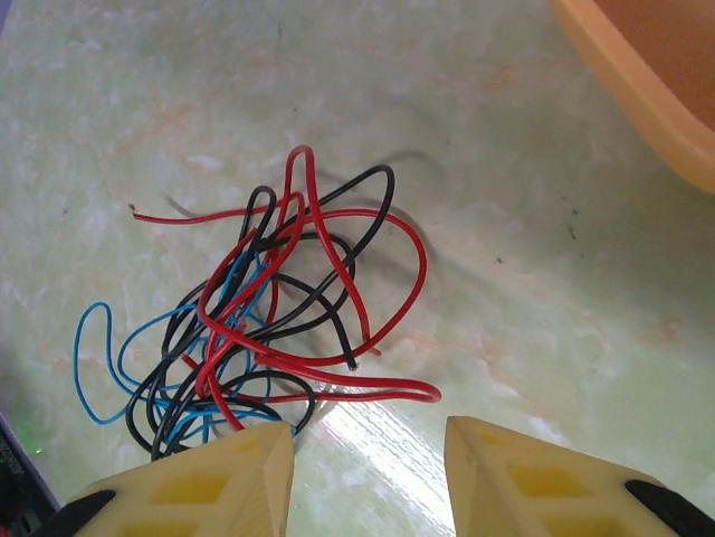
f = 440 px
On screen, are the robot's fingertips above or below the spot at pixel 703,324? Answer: Below.
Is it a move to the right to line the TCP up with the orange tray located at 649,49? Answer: Yes.
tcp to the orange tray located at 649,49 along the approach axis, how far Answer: About 11.3 cm.
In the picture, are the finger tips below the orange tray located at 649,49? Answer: Yes.
